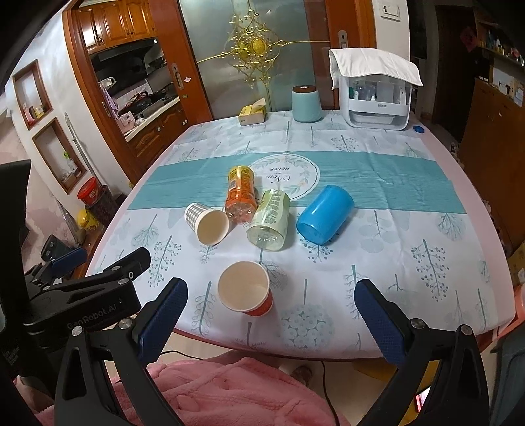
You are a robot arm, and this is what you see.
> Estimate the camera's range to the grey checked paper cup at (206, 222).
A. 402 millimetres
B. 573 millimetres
A.
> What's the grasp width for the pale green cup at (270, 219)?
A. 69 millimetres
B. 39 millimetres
A.
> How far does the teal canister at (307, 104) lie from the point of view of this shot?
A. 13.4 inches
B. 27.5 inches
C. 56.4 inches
B.
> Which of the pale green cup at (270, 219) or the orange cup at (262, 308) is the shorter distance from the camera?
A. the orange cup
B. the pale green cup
A.
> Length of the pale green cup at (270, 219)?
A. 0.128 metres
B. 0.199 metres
A.
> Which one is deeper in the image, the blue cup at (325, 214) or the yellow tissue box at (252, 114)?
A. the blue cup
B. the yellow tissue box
B.
